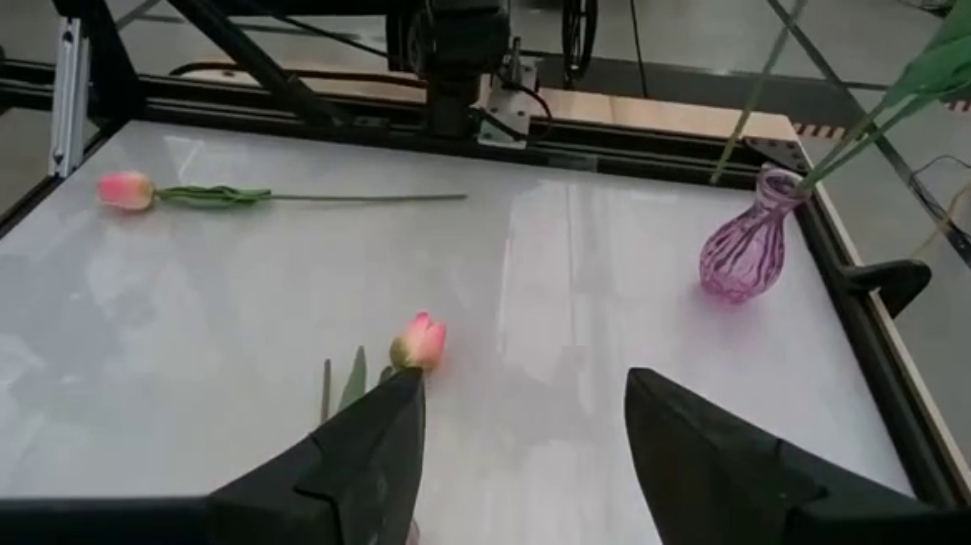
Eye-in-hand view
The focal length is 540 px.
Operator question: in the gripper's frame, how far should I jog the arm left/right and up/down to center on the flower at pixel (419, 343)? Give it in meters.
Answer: 0.050 meters left; 0.102 meters down
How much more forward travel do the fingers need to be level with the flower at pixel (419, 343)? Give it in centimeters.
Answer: ~24.6 centimeters
